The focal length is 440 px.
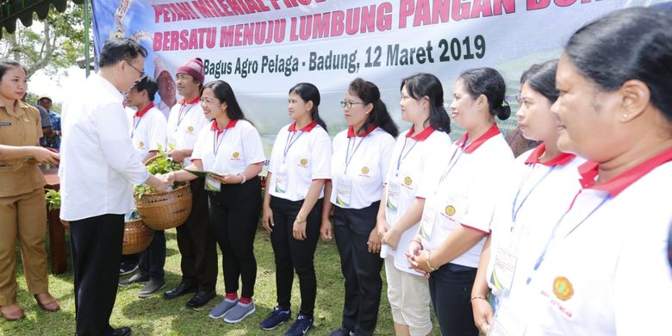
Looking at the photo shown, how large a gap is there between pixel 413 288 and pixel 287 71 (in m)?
2.69

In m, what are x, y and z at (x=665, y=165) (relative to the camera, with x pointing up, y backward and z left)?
(0.00, -0.75, -0.56)

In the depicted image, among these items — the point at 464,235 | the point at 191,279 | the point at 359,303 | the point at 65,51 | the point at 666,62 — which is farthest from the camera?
the point at 65,51

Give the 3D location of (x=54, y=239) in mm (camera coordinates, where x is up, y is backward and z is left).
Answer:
(-659, -4020, 2579)

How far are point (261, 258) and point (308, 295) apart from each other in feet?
5.47

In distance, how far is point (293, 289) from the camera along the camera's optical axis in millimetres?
3729

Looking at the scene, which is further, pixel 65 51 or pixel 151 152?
pixel 65 51

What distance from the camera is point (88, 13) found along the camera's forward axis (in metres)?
5.68

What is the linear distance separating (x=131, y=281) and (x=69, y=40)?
19.3 m

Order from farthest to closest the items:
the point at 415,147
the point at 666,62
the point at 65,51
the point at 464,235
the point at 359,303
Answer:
the point at 65,51, the point at 359,303, the point at 415,147, the point at 464,235, the point at 666,62

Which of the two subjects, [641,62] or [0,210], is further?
[0,210]

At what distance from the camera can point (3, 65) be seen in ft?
10.1

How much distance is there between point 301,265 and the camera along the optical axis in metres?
2.87

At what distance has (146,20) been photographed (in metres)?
5.16

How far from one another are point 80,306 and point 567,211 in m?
2.63

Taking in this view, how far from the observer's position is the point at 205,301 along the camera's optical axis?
134 inches

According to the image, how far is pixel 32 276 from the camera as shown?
3328 millimetres

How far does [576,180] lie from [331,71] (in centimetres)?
307

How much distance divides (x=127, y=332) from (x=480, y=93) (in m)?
2.71

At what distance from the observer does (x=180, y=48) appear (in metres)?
4.93

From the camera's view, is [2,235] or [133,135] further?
[133,135]

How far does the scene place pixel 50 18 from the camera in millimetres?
15734

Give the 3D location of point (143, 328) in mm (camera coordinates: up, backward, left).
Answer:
(-1124, -3068, 1347)
